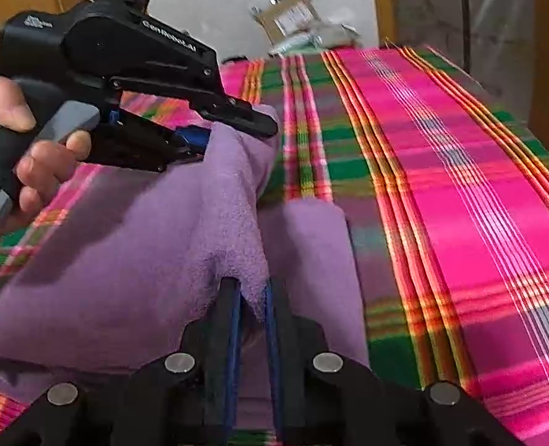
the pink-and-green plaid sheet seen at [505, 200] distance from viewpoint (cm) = 25.9
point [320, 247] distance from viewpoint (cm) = 23.7
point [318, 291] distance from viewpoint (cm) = 21.1
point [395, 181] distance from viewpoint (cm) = 30.4
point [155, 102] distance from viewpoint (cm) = 59.5
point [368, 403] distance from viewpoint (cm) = 6.9
